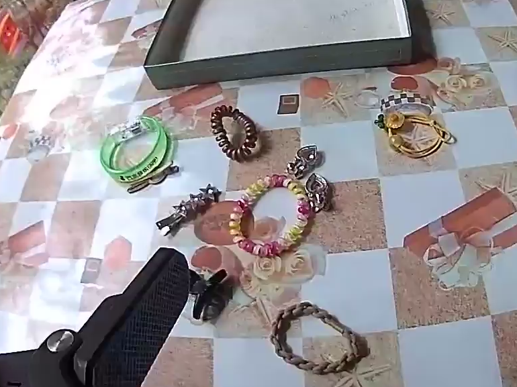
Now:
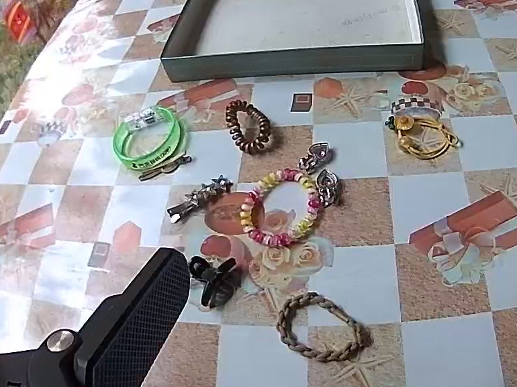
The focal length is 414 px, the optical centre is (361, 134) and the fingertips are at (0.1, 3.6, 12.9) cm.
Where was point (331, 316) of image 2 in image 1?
[326, 326]
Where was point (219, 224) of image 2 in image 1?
[208, 235]
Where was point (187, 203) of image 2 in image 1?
[176, 215]
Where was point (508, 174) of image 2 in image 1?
[504, 169]
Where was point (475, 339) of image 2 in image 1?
[474, 344]
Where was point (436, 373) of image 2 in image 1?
[435, 381]
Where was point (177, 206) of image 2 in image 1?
[166, 218]
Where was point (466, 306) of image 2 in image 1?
[464, 311]
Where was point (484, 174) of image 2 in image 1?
[479, 171]
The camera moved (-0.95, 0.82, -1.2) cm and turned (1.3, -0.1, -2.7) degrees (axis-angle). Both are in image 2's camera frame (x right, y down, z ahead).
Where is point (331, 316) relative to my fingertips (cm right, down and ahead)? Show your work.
In image 1: (326, 326)
Lens distortion: too large to triangulate
Depth ≈ 27.7 cm
Right of the camera ≈ -2.1 cm
Down from the camera ≈ 13.1 cm
From the fingertips = (right, down, depth) − fingertips = (-2.1, 13.1, 27.7) − (0.1, 3.6, 12.9) = (-2.2, 9.5, 14.8) cm
Between the fingers? no
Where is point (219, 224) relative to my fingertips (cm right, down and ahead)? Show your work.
In image 1: (208, 235)
Lens distortion: too large to triangulate
Depth ≈ 32.8 cm
Right of the camera ≈ -12.0 cm
Down from the camera ≈ 7.5 cm
From the fingertips = (right, down, depth) − fingertips = (-12.0, 7.5, 32.8) − (0.1, 3.6, 12.9) = (-12.1, 3.9, 19.9) cm
Between the fingers? no
